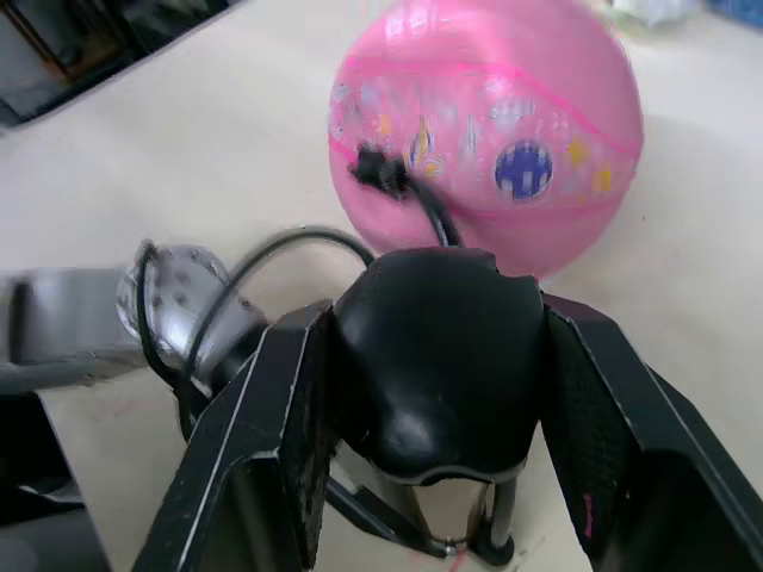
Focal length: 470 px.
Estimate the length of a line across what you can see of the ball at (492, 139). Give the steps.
Real size ≈ 17.7 cm
Edges: (329, 139), (643, 139)
Apparent size = 643 - 329 = 314 px
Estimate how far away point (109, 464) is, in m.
0.300
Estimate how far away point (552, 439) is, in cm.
8.3
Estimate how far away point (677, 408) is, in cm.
6.1
